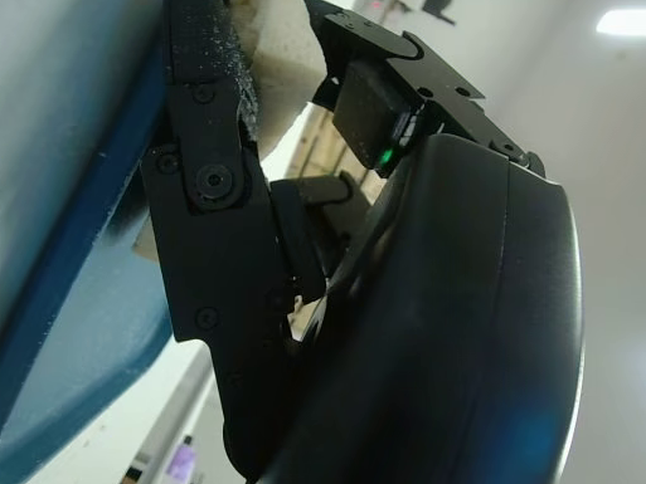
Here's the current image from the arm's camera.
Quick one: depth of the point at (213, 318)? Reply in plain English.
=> 7.0cm, roughly.
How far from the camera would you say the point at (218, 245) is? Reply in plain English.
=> Roughly 7.1cm.
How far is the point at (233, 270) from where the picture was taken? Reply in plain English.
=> It's roughly 7.1cm from the lens.
